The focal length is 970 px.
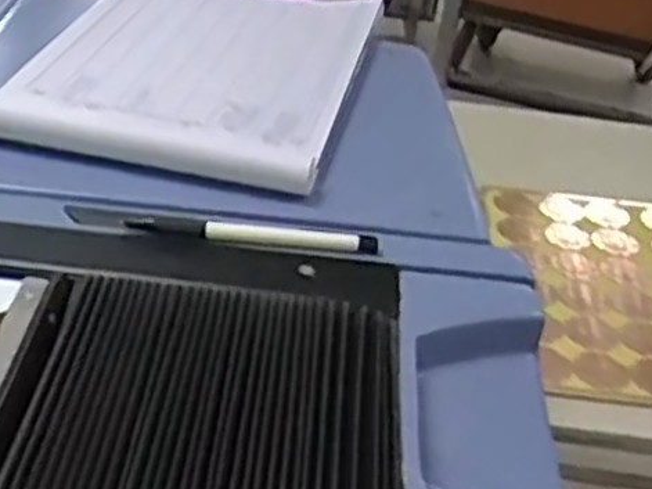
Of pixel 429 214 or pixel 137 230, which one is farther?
pixel 429 214

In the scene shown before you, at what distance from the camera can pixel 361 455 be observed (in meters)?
0.411

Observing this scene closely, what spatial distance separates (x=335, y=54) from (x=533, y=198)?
0.384 m

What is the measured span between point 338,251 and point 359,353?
0.258ft

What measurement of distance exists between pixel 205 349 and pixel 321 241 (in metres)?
0.102

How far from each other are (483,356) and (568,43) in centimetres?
205.9

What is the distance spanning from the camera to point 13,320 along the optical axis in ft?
1.498

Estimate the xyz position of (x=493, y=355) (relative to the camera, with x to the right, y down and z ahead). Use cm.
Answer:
(8.5, 5.6, 49.5)

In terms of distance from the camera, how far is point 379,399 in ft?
1.445

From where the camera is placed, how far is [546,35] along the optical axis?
244.0cm

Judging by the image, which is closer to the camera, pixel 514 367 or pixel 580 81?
pixel 514 367

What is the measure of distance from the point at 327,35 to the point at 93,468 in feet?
1.401

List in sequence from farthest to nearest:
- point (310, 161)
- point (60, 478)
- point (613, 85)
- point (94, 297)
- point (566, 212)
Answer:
point (613, 85), point (566, 212), point (310, 161), point (94, 297), point (60, 478)

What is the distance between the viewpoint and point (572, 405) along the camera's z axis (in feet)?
2.536

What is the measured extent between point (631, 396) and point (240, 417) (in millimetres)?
461

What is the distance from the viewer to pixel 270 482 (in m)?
0.394

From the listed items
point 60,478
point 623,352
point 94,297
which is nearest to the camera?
point 60,478

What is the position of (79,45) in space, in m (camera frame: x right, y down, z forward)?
(-0.174, -0.141, 0.675)

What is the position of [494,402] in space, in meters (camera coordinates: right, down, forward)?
(0.083, 0.078, 0.481)

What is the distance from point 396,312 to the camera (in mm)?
493

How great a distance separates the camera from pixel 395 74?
2.343 feet

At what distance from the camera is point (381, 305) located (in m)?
0.499

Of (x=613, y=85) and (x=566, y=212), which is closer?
(x=566, y=212)
